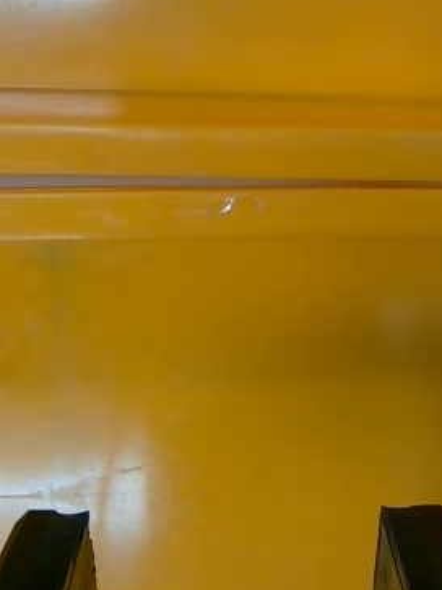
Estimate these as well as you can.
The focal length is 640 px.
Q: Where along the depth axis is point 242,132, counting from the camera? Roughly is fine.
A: About 18 cm.
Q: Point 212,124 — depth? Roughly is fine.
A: I'd estimate 19 cm.
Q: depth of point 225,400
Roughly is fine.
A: Close to 28 cm.
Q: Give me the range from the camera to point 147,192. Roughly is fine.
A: Looks like 18 cm.
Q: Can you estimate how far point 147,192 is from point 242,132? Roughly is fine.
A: About 3 cm apart.
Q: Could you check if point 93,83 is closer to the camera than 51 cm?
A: Yes
